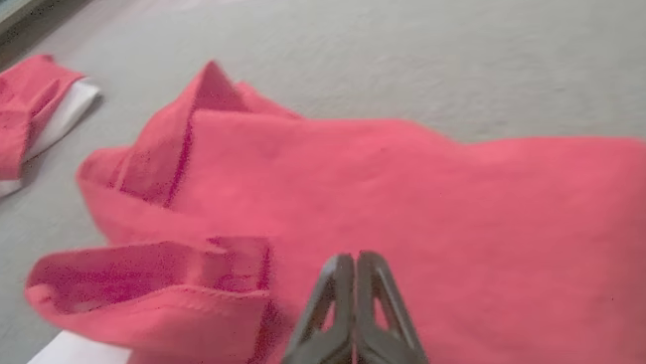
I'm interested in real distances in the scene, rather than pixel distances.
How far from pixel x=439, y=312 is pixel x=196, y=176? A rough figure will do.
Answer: 0.10m
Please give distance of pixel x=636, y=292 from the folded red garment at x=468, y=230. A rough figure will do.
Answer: 0.04m
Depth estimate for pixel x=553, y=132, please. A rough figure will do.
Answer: 0.19m
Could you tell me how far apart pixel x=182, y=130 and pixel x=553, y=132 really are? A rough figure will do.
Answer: 0.14m
